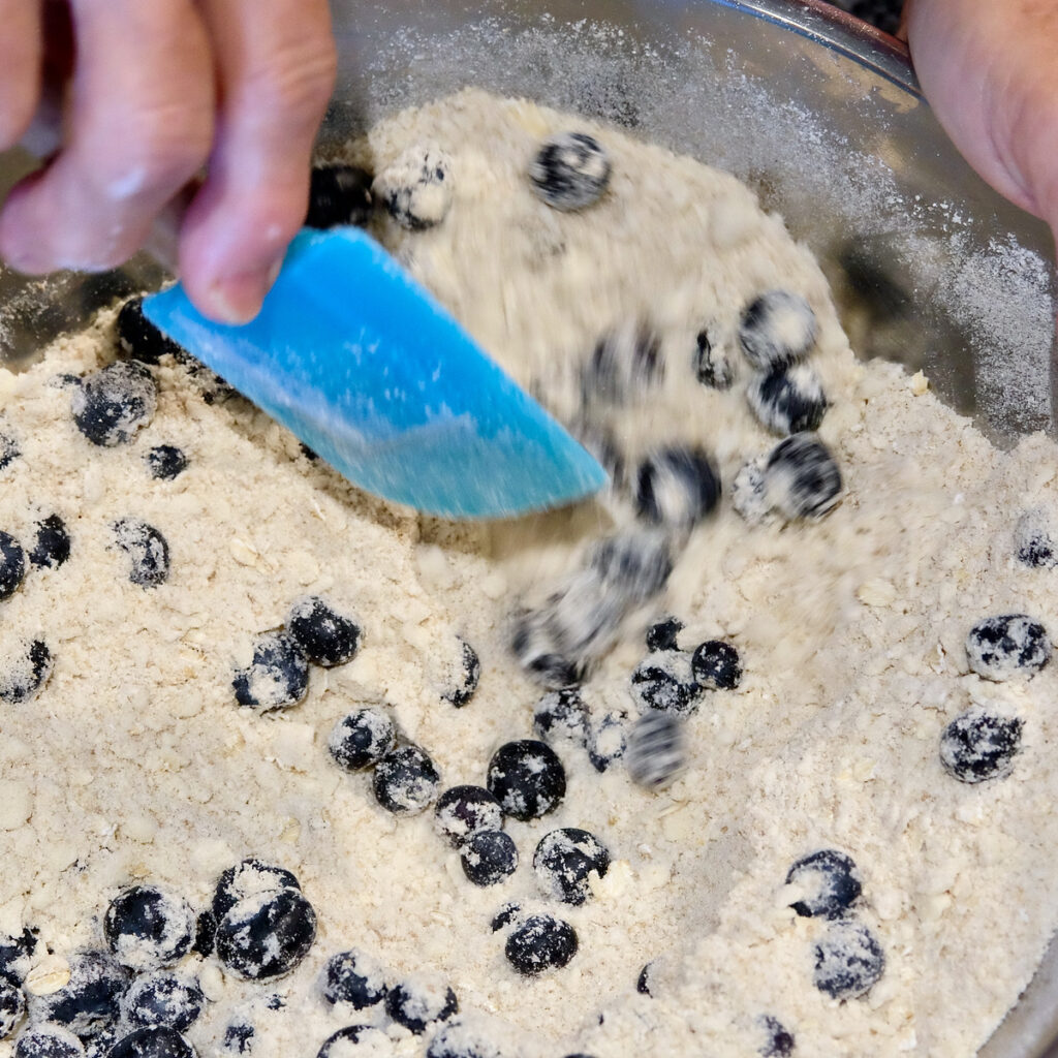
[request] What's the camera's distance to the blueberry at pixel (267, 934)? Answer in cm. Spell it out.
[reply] Twenty-six centimetres.
